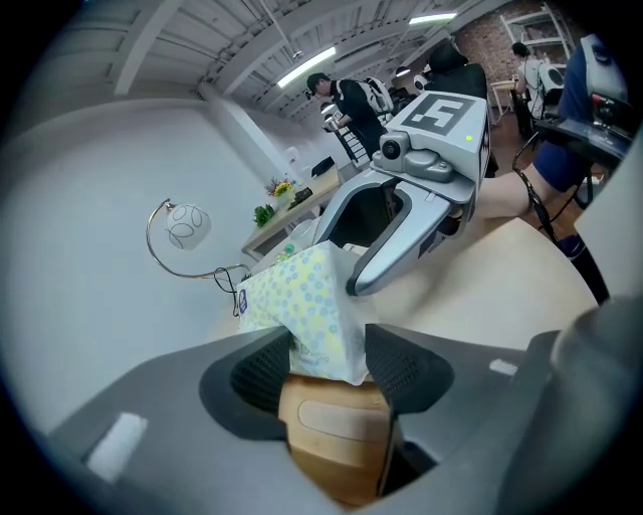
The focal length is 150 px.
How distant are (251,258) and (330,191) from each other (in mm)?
976

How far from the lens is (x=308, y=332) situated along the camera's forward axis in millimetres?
105

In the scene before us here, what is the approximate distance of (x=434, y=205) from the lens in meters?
0.110

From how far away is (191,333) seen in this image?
70.6 cm

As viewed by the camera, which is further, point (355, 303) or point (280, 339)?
point (355, 303)

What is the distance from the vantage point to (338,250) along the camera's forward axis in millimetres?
118

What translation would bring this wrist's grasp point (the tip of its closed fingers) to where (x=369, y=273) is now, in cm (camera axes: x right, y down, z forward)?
(2.6, -3.8, 0.2)

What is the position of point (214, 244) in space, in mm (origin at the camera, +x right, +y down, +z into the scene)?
(-907, -67, 1097)

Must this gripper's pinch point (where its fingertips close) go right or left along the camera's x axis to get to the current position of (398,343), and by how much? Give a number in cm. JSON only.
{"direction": "right", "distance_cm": 2.1}

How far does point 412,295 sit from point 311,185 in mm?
1249

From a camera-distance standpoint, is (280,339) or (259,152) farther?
(259,152)

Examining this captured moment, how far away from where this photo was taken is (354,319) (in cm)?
11.2

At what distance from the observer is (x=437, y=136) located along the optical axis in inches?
3.96

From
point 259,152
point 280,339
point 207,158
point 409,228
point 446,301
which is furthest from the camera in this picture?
point 259,152

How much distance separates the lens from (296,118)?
3805 mm

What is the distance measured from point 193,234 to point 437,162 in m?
0.507

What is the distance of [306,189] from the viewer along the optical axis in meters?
0.968

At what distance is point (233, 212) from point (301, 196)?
2.835 feet

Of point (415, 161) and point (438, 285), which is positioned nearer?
point (415, 161)

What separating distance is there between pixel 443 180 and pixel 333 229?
0.116 meters

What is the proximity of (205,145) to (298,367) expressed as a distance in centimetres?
223.5

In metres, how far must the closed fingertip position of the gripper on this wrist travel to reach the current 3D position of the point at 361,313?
0.025

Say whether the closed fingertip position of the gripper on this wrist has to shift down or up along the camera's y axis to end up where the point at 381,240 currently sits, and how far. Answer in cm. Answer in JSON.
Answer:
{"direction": "up", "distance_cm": 6.3}

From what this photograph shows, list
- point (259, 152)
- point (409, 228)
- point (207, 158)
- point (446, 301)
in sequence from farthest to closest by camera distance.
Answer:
point (259, 152), point (207, 158), point (446, 301), point (409, 228)

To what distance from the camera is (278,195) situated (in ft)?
4.495

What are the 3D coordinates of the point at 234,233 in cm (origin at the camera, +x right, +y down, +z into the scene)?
(-84.6, -18.1, 130.8)

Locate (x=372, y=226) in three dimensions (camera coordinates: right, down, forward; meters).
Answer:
(0.055, -0.030, 0.167)
